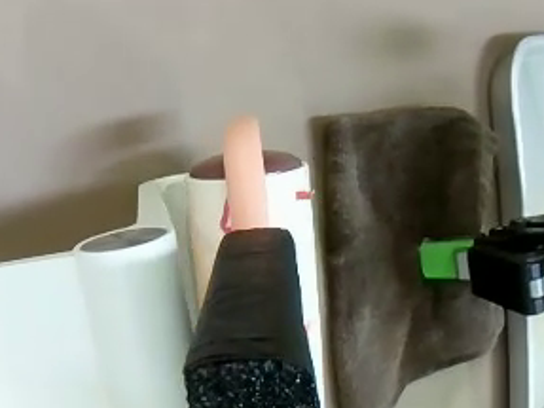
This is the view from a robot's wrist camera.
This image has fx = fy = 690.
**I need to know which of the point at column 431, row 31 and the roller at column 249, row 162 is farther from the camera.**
point at column 431, row 31

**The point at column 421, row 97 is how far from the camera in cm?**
41.9

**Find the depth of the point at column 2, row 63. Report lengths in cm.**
22.3

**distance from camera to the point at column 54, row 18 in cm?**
23.7

